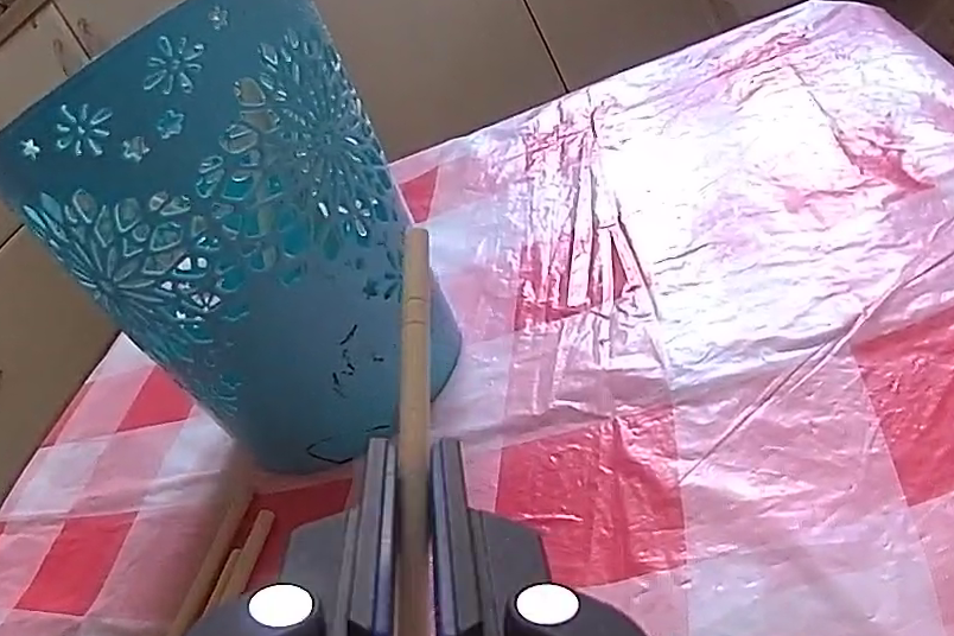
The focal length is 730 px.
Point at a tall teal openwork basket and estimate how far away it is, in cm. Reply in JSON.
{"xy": [208, 173], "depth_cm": 19.5}
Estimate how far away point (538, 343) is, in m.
0.26
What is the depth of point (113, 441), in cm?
35.1
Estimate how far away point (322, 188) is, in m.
0.22
